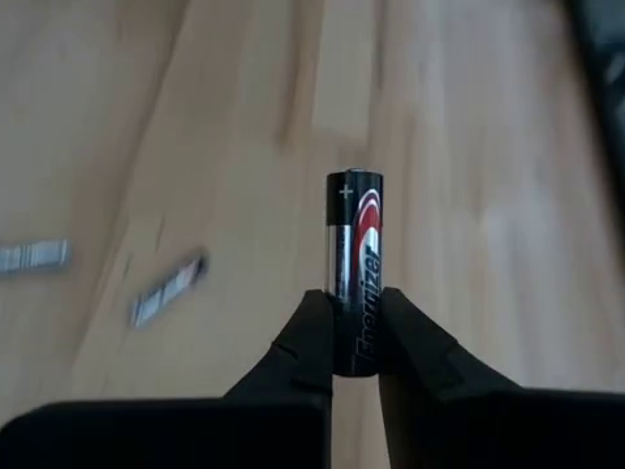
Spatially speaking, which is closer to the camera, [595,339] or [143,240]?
[143,240]

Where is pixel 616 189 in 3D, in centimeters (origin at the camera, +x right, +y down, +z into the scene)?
(27.4, -4.1, 38.6)

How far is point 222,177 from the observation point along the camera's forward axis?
0.763 feet

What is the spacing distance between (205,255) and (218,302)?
0.97 inches

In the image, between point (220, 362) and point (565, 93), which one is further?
point (565, 93)

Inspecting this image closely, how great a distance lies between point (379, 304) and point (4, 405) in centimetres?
15.5

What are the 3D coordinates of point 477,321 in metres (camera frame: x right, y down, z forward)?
(0.103, 0.054, 0.268)

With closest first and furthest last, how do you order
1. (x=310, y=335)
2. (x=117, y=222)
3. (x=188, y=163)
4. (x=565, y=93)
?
(x=310, y=335) < (x=117, y=222) < (x=188, y=163) < (x=565, y=93)

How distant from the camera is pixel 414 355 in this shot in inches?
2.80

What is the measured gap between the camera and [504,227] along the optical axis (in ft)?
1.02

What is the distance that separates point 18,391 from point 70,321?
0.03 m

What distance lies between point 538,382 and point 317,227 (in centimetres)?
17.2

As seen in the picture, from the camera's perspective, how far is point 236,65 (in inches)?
10.49

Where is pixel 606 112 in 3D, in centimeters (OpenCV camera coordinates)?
(28.6, -11.8, 41.6)

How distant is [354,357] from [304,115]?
21.0cm

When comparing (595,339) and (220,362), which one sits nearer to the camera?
(220,362)

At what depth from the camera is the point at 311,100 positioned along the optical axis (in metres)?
0.28

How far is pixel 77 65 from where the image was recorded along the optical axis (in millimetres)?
223

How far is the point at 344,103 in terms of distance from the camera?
29.3 cm

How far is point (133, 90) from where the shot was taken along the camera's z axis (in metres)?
0.23

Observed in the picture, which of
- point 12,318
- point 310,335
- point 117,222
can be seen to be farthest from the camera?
point 117,222

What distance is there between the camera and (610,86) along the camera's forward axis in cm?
42.9

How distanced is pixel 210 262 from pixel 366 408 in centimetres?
10.9
